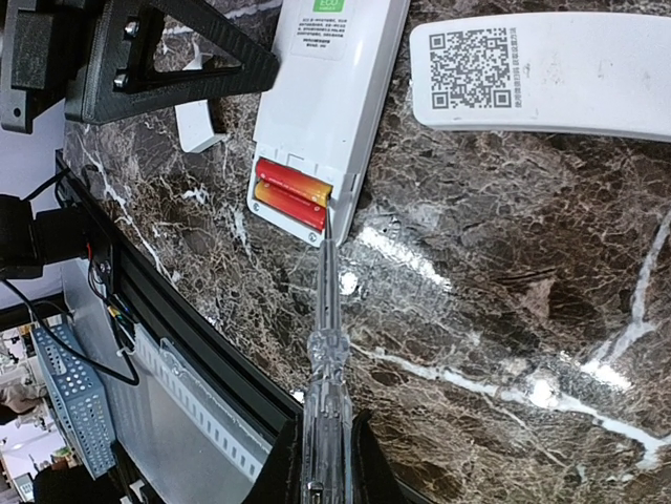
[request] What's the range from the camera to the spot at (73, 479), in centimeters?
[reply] The distance between the lens and the spot at (73, 479) is 162.8 centimeters.
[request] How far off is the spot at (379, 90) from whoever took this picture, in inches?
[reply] The depth of the spot at (379, 90) is 4.9 inches.
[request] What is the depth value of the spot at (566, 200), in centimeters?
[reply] Seen from the camera, the spot at (566, 200) lies at a depth of 10.1 centimeters.
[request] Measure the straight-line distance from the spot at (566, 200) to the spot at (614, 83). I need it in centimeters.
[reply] The distance from the spot at (566, 200) to the spot at (614, 83) is 4.3 centimeters.
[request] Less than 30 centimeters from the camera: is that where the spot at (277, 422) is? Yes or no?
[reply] Yes
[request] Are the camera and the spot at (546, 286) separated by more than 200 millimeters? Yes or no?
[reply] No
